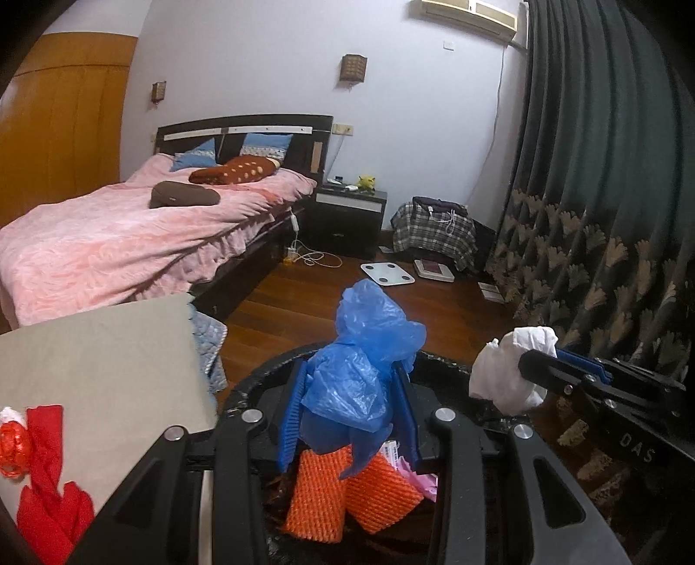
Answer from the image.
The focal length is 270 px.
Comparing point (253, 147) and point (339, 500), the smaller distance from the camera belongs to point (339, 500).
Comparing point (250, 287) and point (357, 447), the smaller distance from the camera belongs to point (357, 447).
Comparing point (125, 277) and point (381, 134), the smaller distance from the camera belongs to point (125, 277).
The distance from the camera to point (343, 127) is 1.78 m.
